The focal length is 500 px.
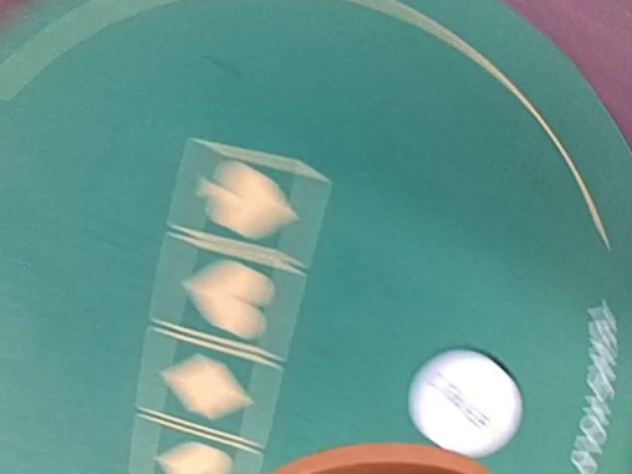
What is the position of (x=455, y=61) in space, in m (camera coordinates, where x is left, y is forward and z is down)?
(-0.068, 0.231, -0.088)

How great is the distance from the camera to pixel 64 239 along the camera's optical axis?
239 mm

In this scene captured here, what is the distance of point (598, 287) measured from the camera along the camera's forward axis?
0.22m

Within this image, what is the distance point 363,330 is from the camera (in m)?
0.23

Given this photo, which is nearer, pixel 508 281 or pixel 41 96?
pixel 508 281

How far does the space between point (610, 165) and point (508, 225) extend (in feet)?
0.22

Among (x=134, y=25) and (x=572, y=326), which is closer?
(x=572, y=326)

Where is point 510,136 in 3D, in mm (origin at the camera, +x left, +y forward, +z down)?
(-94, 228, -50)

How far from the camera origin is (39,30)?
0.814 feet

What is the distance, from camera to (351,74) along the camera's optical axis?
0.23m

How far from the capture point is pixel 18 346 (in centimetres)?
23.7

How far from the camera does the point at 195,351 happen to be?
0.758ft

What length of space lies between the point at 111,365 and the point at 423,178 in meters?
0.18

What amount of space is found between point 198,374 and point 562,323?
178 millimetres

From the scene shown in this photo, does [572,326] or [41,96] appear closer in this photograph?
[572,326]

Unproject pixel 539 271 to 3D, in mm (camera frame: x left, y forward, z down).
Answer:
(-107, 223, 16)

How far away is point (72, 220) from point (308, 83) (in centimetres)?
13.8

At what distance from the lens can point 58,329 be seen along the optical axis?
23.6cm

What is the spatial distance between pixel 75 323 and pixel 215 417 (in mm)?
87

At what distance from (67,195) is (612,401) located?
0.991ft

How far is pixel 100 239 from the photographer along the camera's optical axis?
237mm
